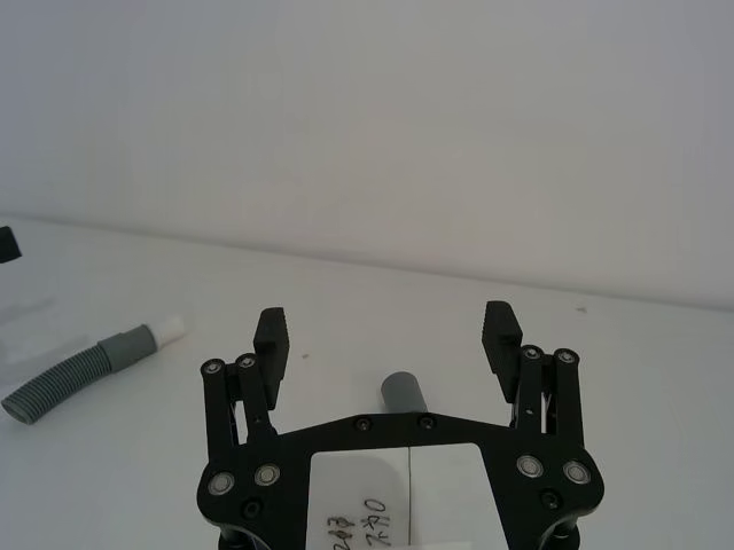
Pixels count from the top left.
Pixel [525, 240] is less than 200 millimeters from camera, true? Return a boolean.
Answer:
False
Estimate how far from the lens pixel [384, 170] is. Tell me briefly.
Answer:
The camera sees pixel [384, 170] at a depth of 446 millimeters.
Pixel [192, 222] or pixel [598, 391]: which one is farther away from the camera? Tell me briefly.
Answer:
Of pixel [192, 222] and pixel [598, 391], the more distant from the viewpoint is pixel [192, 222].
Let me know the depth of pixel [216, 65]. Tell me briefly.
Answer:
The range from the camera to pixel [216, 65] is 415 millimeters.
